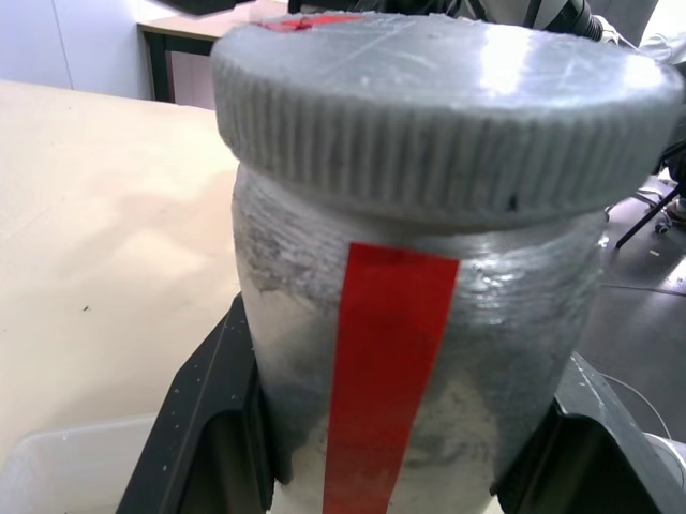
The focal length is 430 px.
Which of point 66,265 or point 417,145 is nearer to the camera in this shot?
point 417,145

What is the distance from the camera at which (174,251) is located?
1.143 ft

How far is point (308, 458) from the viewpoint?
62 mm

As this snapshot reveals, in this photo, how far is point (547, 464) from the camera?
0.205 ft

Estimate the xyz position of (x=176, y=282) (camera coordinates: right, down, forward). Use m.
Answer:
(-0.126, 0.019, 0.316)

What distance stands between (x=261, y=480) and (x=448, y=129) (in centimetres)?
5.8

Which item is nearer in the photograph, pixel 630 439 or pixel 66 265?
pixel 630 439

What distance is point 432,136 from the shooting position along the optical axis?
0.045 metres

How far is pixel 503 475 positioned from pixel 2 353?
0.293 metres

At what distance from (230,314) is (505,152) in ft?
0.166

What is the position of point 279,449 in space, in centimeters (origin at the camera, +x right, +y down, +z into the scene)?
(-1.0, 3.0, 6.6)

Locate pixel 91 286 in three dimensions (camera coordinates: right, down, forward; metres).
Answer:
(-0.183, 0.022, 0.303)

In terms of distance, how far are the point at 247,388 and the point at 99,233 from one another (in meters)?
0.358

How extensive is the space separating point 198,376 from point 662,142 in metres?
0.069

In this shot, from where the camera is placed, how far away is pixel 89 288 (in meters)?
0.301

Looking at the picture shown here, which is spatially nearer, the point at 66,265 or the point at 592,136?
the point at 592,136

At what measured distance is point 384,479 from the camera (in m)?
0.060

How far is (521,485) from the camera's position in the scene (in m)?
0.065

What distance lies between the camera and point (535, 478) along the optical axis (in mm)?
64

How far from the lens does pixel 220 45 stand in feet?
0.187
